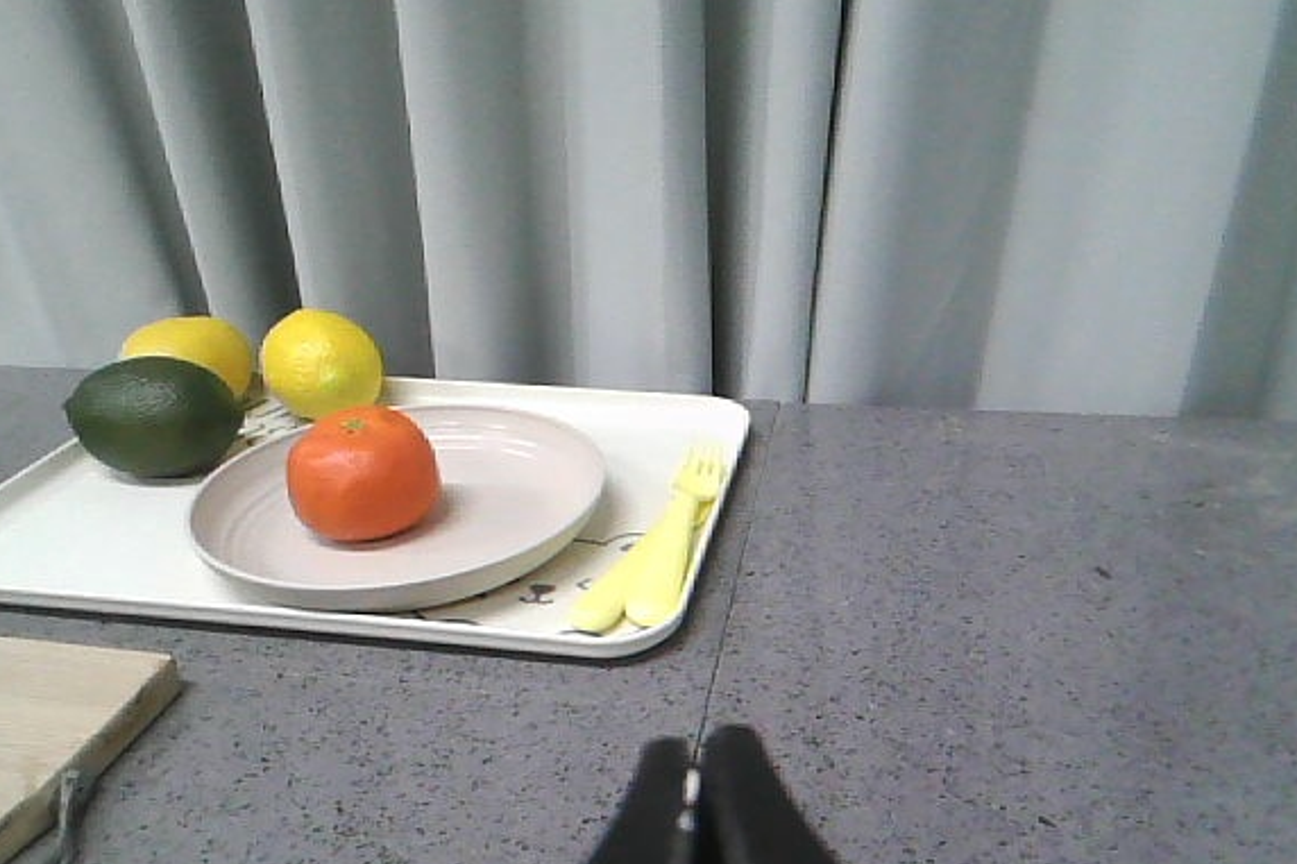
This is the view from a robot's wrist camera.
> To guide a person at the camera from the dark green fruit at (153, 413) to the orange at (361, 468), do I say go left or right? Answer in JSON.
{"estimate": "right"}
> To set a sponge in the same half of the image as the part of the tray at (73, 536), should the robot put it in the left or right half? Answer in JSON.
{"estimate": "left"}
> Splitting the image down the middle, would the right piece hold more or less of the tray at (73, 536) than the left piece? Answer in JSON.
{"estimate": "less"}
